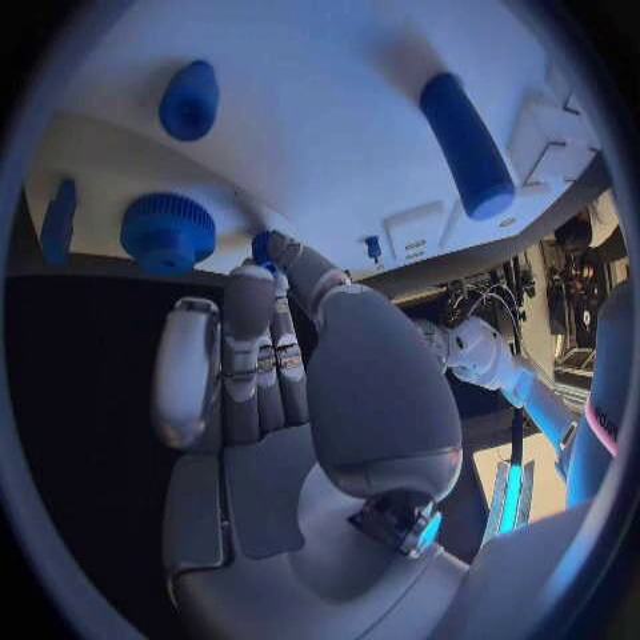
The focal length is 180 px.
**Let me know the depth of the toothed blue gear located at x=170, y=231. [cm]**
Estimated at 7.4 centimetres.

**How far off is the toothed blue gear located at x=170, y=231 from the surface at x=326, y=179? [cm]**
Somewhere around 8.9 centimetres.

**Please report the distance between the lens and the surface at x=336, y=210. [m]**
Roughly 0.118 metres.

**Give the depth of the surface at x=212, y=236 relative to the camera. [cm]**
9.6 centimetres.

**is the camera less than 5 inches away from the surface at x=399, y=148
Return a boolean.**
True

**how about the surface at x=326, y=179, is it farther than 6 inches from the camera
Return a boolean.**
False

